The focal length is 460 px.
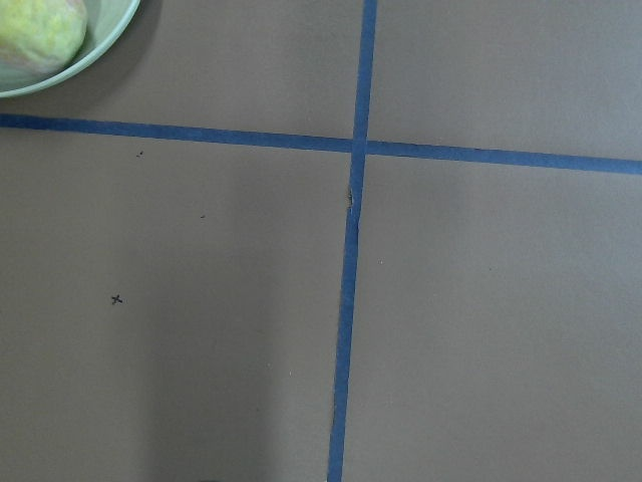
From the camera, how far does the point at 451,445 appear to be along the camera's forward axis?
0.333 meters

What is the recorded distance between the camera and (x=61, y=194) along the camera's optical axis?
34.0 cm

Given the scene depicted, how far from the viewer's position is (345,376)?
335mm

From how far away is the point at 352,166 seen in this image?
1.122 ft

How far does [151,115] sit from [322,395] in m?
0.239

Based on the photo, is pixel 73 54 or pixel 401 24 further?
pixel 401 24

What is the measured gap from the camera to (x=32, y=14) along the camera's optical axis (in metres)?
0.278

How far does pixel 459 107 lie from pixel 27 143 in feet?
1.052

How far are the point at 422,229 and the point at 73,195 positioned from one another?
0.843 feet

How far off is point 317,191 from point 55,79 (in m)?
0.191

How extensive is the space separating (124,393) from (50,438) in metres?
0.062

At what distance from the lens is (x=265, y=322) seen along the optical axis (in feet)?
1.104

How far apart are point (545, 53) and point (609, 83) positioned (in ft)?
0.174

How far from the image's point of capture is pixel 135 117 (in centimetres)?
34.3

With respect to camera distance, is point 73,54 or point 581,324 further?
point 581,324

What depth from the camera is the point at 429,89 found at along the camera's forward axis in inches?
13.57

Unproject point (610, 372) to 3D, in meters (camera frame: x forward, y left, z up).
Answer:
(0.337, -0.210, -0.096)

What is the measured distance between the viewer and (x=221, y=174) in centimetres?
34.1

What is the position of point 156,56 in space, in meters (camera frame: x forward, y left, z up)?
(0.345, 0.123, 0.136)

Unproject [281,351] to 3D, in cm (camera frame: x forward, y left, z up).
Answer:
(33.6, 3.0, -8.1)
